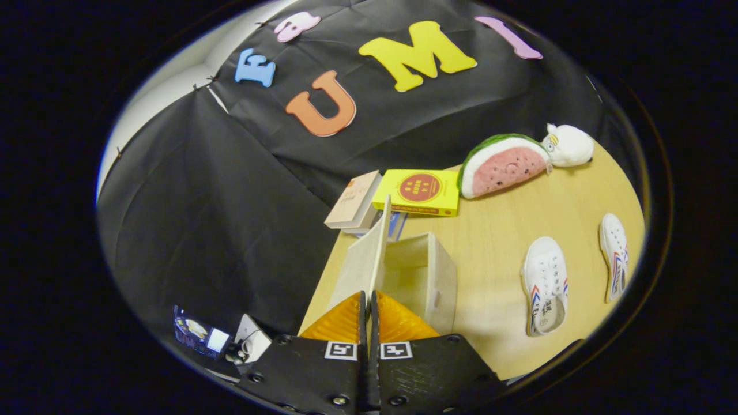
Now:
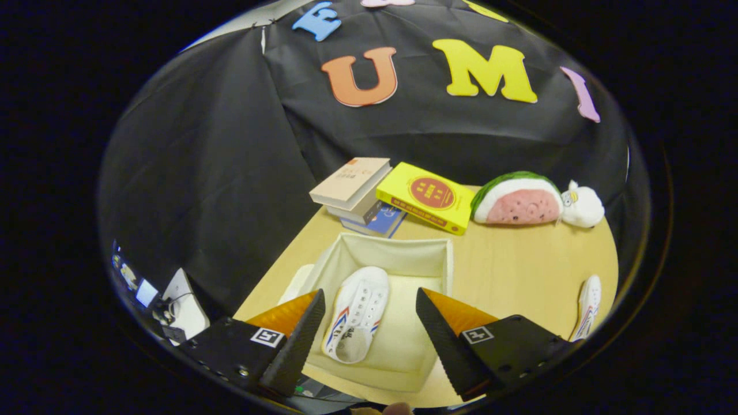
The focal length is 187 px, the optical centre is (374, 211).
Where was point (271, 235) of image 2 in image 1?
[313, 264]
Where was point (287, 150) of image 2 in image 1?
[296, 190]
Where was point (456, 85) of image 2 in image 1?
[401, 82]
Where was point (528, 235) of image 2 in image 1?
[523, 193]
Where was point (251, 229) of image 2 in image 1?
[293, 264]
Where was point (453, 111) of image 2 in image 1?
[411, 105]
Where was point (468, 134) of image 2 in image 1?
[434, 122]
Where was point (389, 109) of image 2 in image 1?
[360, 126]
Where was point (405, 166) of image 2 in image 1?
[391, 172]
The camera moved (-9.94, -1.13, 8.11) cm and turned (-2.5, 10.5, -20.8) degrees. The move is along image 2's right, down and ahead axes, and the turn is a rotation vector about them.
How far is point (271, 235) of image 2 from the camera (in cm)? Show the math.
In image 1: (313, 264)
Lens distortion: too large to triangulate
Depth by eye ≈ 87.2 cm
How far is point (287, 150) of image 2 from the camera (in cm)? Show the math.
In image 1: (296, 190)
Lens distortion: too large to triangulate
Depth by eye ≈ 81.1 cm
